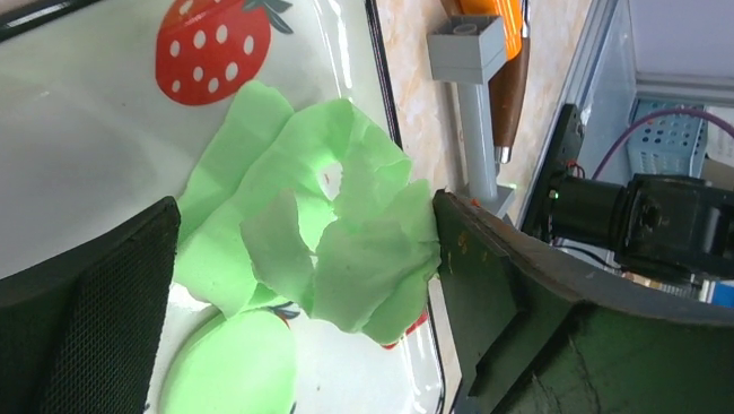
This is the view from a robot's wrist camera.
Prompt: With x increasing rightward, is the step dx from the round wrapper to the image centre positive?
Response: yes

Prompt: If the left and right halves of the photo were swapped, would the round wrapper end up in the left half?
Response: no

